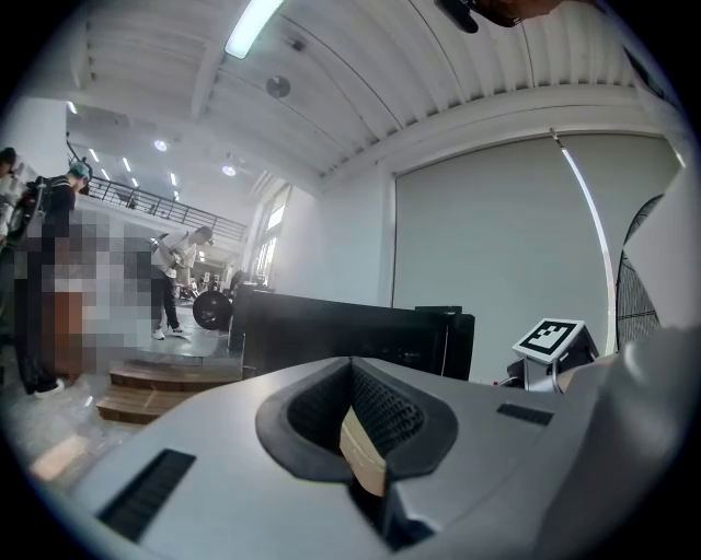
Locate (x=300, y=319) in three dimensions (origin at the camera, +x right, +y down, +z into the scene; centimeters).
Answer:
(-7.8, 6.5, 24.3)

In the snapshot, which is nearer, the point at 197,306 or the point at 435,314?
the point at 435,314

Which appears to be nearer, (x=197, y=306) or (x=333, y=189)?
(x=197, y=306)

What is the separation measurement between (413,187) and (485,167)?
802 millimetres

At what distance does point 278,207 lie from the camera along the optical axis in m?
5.292

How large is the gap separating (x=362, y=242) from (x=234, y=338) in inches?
80.07

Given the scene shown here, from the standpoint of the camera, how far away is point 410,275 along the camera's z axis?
1.568 meters

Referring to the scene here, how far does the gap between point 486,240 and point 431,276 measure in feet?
1.895

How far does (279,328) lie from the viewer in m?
0.229

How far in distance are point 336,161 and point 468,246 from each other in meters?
2.146

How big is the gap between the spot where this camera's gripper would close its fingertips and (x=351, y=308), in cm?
16.2

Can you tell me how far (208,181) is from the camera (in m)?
4.595

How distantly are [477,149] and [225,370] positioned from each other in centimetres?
348.1

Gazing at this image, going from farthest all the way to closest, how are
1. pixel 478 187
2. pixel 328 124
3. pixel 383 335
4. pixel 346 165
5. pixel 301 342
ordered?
pixel 346 165
pixel 328 124
pixel 478 187
pixel 383 335
pixel 301 342

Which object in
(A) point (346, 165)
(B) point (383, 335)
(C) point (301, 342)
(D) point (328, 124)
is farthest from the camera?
(A) point (346, 165)

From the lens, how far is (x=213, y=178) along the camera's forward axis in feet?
15.426

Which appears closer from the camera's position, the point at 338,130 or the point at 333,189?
the point at 338,130

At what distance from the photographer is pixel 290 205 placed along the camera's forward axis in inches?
139.93

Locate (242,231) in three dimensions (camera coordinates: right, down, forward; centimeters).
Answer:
(-450.7, -191.3, 599.8)

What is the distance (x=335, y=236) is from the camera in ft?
6.874

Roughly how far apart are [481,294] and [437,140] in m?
1.627

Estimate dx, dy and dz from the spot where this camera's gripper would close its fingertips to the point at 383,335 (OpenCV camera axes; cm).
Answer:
(5.1, 5.4, 18.7)

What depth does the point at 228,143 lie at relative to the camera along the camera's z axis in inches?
55.46

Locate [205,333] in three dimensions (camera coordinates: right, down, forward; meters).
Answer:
(-2.379, 0.904, 2.104)

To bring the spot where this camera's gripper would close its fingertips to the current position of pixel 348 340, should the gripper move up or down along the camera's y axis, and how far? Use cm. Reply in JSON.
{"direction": "down", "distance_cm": 5.4}

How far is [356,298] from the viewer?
1.644 m

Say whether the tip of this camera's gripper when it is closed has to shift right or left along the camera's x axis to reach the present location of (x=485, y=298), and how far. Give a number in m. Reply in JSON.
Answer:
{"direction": "right", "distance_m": 1.035}
